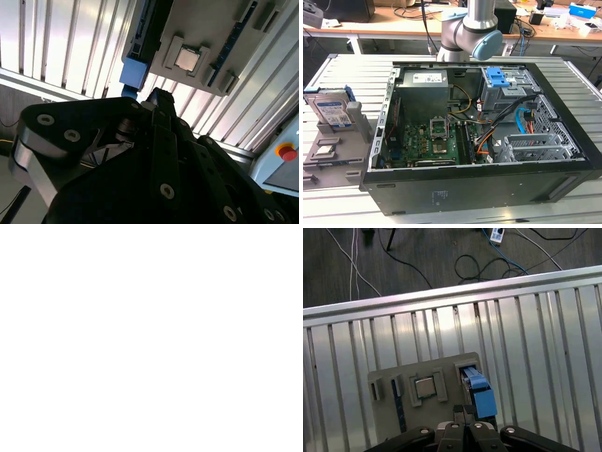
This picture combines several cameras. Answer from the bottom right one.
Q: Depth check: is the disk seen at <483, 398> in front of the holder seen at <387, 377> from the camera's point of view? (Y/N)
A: Y.
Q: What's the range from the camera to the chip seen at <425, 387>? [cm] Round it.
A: Maybe 33 cm.
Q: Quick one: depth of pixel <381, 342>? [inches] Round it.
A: Somewhere near 14 in.
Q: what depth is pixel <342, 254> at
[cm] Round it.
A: Maybe 119 cm.
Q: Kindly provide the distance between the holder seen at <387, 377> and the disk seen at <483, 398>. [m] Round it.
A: ~0.21 m
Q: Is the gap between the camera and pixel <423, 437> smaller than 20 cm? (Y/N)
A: Y.
